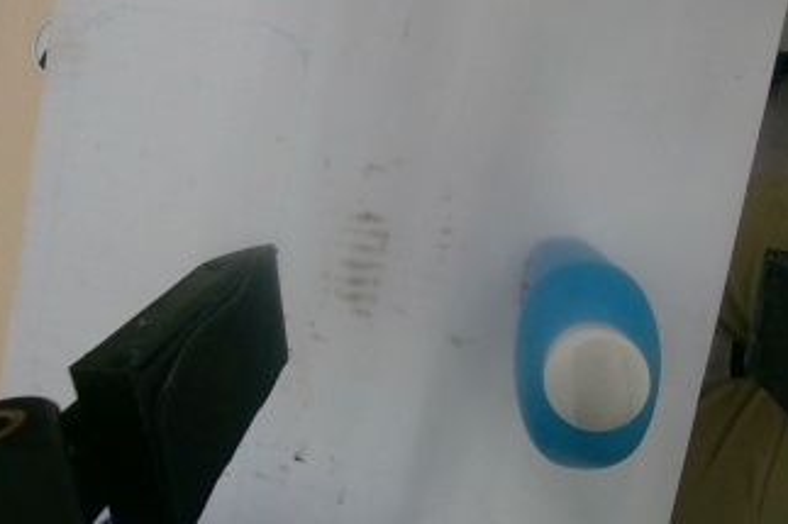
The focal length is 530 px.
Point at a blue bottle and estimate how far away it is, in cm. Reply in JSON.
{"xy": [589, 335], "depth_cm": 16.6}
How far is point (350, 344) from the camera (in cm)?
37.1
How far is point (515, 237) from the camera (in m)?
0.355
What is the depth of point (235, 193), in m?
0.377
